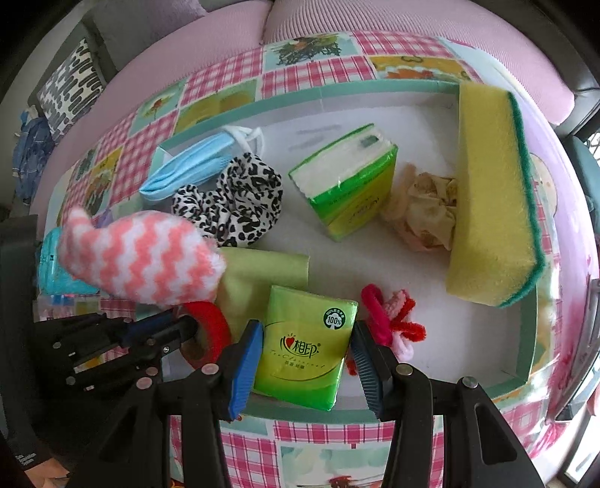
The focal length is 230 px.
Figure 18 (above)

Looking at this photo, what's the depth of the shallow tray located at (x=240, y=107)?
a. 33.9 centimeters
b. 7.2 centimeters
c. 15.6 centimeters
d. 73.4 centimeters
c

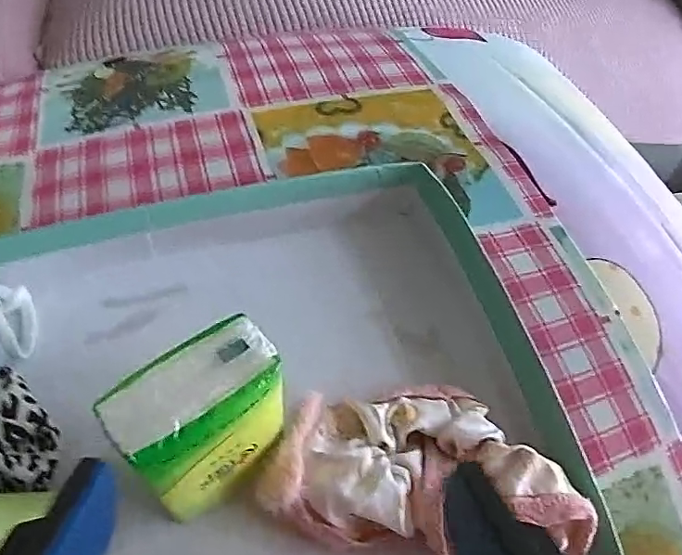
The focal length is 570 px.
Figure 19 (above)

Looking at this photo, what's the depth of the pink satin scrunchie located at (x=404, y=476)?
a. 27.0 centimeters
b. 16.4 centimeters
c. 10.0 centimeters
b

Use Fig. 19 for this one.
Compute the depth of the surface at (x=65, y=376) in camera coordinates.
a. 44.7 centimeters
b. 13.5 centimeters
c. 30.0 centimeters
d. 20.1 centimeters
d

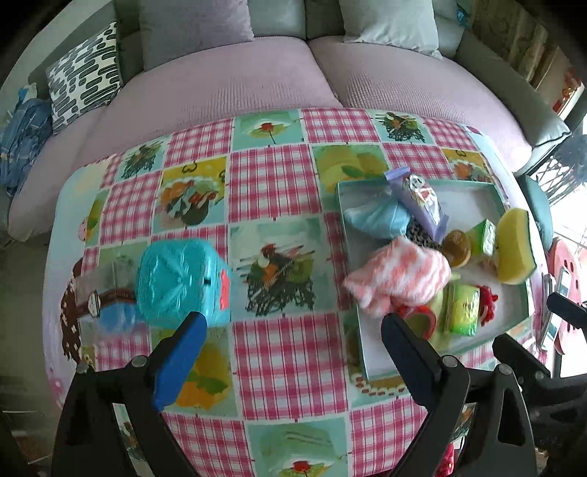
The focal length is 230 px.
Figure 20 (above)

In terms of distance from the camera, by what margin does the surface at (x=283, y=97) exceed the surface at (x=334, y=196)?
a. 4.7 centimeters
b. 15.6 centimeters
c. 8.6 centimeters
c

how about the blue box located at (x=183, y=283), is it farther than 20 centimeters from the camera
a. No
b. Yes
a

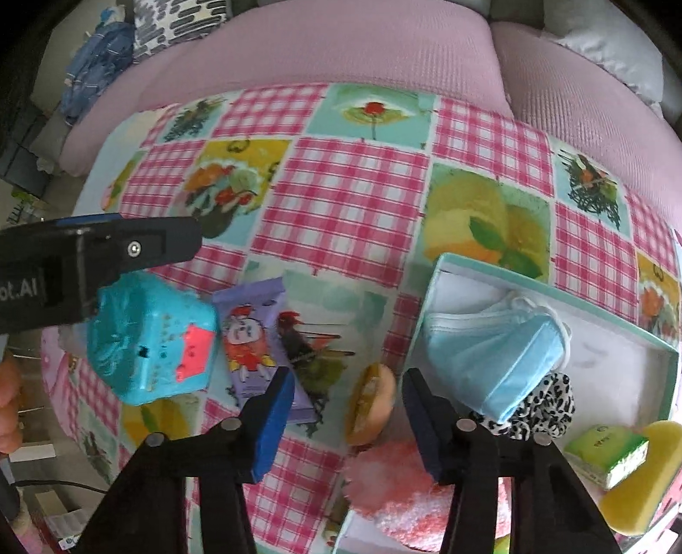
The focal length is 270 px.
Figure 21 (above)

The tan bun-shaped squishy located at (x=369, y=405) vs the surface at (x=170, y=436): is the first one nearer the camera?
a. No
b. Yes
b

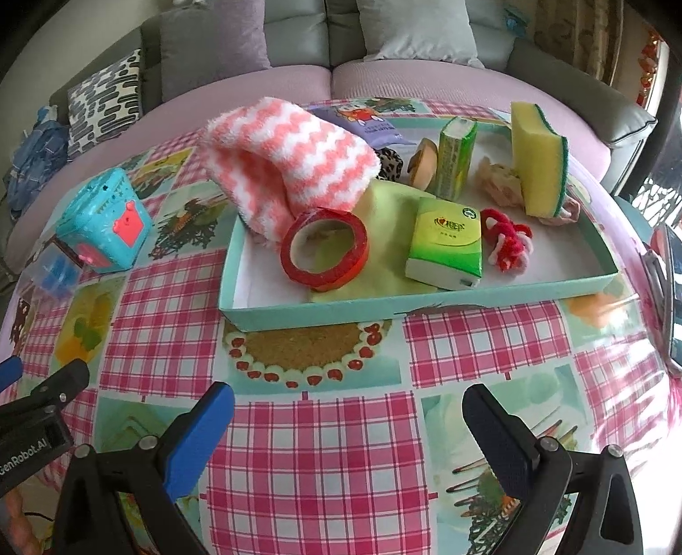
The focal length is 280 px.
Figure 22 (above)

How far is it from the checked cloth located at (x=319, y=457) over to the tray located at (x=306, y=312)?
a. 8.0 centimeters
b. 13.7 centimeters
a

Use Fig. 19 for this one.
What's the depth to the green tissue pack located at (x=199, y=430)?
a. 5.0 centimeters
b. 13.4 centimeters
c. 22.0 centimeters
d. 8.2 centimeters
b

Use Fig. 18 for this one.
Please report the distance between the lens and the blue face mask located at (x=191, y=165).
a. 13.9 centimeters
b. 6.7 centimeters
a

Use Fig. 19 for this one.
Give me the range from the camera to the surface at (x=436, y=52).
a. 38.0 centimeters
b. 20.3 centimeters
a

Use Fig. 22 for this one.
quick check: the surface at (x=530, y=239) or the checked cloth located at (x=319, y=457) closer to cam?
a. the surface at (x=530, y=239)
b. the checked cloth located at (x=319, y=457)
b

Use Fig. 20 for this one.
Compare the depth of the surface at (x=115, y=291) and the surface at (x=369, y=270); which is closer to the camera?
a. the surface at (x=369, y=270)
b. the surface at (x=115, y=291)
a

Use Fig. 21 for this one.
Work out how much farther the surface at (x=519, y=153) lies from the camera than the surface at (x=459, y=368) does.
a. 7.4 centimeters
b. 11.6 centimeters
a

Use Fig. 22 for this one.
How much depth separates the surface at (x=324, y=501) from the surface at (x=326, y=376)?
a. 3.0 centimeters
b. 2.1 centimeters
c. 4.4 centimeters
c

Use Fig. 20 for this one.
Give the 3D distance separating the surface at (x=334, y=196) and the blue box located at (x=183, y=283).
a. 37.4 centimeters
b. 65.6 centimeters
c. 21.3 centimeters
c

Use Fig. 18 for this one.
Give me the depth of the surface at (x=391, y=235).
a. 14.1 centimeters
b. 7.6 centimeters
a

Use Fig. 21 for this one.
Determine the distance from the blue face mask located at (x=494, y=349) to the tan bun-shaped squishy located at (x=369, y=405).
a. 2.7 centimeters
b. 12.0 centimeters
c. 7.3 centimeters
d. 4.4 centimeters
c

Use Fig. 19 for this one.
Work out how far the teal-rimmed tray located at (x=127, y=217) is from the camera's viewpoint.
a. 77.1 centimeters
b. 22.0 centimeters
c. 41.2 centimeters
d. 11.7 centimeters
b

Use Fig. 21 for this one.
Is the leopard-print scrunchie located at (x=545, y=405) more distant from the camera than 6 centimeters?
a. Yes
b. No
a

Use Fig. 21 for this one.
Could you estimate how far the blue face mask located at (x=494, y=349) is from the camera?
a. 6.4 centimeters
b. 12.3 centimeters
b

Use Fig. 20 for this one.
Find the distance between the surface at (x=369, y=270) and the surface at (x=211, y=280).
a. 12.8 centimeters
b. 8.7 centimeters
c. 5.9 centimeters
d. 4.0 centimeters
a

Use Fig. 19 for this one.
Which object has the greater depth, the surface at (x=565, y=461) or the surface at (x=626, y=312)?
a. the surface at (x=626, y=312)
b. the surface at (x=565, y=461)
a

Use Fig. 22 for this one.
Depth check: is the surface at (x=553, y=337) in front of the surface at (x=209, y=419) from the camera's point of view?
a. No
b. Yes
a

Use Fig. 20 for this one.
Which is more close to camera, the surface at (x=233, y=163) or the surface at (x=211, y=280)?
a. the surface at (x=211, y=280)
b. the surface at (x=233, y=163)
a

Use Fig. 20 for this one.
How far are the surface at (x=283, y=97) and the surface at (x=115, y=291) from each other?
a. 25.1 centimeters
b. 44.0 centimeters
b

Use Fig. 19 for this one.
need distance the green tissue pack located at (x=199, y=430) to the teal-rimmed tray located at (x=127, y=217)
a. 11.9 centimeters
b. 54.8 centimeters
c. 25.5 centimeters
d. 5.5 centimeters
a

